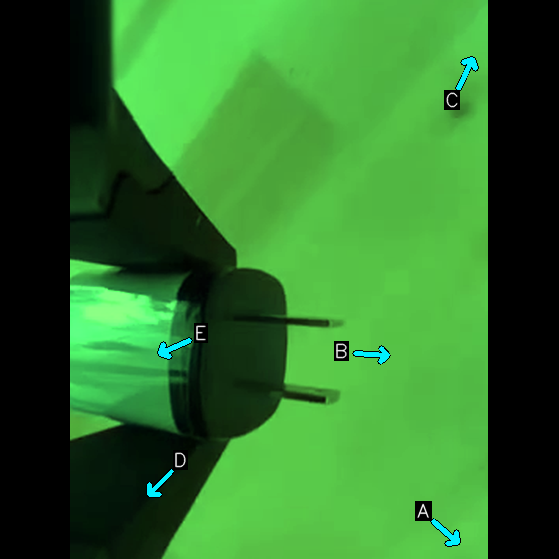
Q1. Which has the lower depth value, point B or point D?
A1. point D

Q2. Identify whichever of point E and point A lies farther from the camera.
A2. point A

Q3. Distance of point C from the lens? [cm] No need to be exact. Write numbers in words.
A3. twelve centimetres

